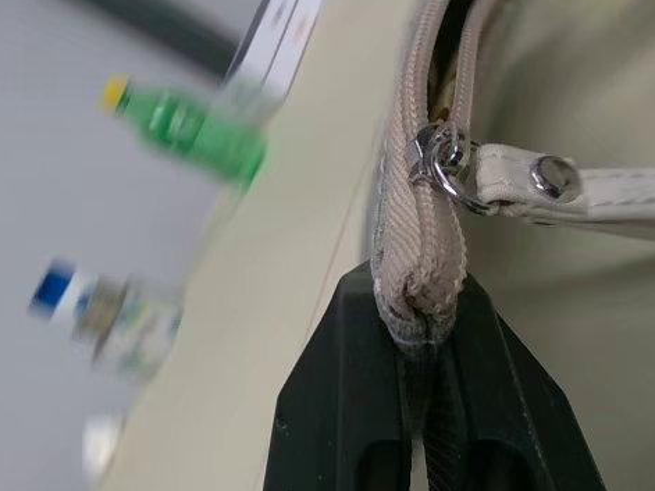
1. the zipper slider near <441, 155> further from lens than the surface at <95, 462>
Answer yes or no.
No
2. Depth to the pale pull strap near <640, 194>, please. I need it in m. Digits only.
0.071
3. Looking at this photo, what's the depth of the surface at <367, 362> in m? Digits only.
0.066
